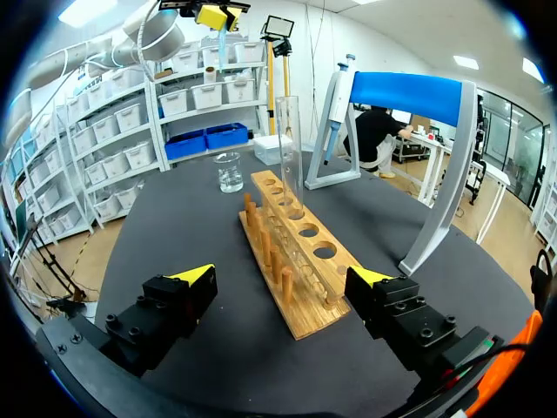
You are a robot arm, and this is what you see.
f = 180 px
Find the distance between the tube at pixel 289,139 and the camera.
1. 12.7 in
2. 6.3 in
2
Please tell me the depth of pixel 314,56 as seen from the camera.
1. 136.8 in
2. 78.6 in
2
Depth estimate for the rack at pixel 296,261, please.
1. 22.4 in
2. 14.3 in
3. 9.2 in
3
